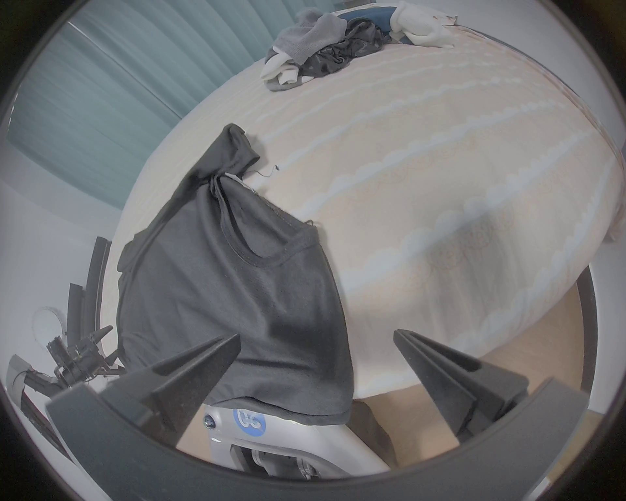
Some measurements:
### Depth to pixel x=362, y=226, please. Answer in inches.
around 4.9 in

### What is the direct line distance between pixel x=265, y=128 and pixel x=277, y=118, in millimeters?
around 26 mm

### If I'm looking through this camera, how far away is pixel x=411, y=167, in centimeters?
around 12.3 cm

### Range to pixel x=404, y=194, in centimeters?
around 12.0 cm

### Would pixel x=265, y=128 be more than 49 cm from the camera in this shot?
no

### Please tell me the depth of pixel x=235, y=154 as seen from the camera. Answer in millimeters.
around 186 mm

